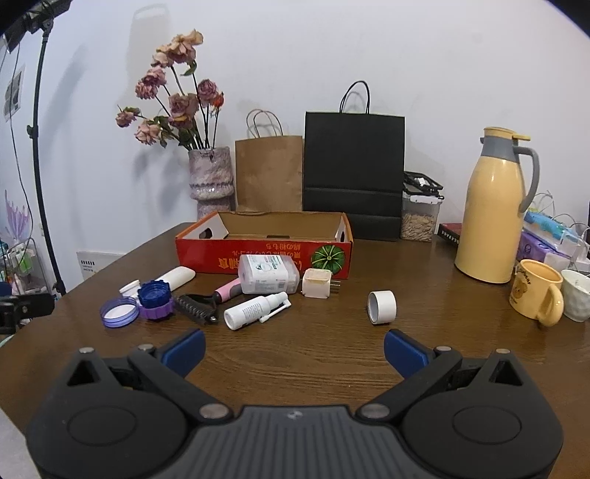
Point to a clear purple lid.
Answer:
[119, 313]

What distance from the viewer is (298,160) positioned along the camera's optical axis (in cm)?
71.5

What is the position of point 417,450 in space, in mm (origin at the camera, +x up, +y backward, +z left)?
(-36, -41, -24)

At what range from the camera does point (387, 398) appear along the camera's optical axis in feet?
0.201

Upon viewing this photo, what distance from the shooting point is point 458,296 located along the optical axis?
42.8cm

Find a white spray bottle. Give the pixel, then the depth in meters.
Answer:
[256, 310], 0.363 meters

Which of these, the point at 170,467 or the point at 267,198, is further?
the point at 267,198

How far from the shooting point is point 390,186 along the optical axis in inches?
25.20

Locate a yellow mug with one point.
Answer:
(536,296)

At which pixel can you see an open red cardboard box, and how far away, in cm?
[266,249], 47.8 cm

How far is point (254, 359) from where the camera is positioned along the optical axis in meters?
0.304

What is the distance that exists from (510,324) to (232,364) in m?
0.420

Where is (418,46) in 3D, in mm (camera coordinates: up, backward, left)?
(649, -550, -362)

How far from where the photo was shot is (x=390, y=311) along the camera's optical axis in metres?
0.342

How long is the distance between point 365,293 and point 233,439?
41.8cm

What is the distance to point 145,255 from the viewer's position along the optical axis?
0.609m

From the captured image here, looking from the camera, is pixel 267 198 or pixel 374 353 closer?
pixel 374 353

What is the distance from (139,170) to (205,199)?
40.6 cm

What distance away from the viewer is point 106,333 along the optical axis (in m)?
0.327

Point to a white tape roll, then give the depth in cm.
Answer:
(381, 307), 34.0 cm

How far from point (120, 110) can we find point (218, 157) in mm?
573

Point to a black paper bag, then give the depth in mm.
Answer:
(351,170), 649 mm

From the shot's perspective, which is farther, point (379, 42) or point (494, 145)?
point (379, 42)
